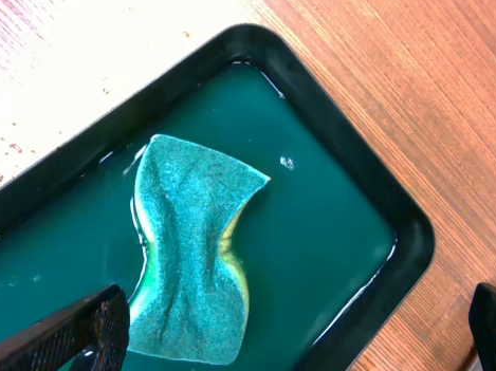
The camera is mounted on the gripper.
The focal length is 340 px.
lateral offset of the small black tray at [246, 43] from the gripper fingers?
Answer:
left: 1.3 inches
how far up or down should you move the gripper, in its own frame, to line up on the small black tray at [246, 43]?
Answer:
up: 2.2 inches
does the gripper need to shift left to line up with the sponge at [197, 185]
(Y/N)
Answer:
Y
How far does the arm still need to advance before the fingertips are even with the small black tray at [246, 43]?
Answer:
6.1 inches
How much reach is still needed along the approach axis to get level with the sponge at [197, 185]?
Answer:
3.6 inches
